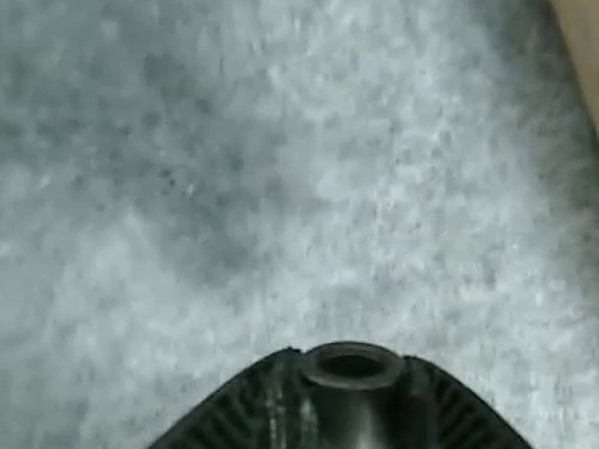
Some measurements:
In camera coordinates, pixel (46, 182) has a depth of 7 inches.
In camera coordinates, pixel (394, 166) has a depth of 6 inches.
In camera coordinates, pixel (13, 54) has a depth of 6 inches.
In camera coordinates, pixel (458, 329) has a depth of 7 inches.
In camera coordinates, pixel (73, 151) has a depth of 7 inches.
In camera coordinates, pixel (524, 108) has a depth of 6 inches.
